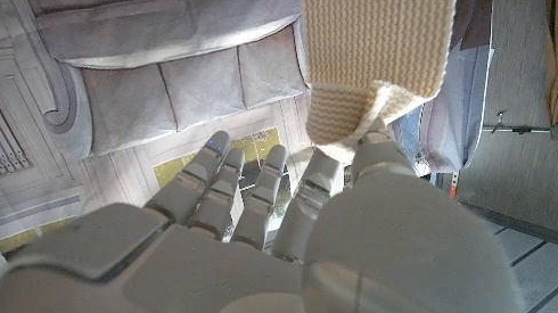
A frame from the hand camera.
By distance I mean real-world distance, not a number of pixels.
How far is it from the point at (534, 162) over to the point at (245, 17)? No need to be exact. Answer in a sentence.
I'd say 79 inches.
How far is it from the point at (410, 138) over to the point at (88, 141)? No need to be exact. Answer in a sentence.
I'd say 39 inches.
How far is it from the point at (460, 116) over to the point at (499, 143)? No need to be exact. Answer in a sentence.
I'd say 42 inches.
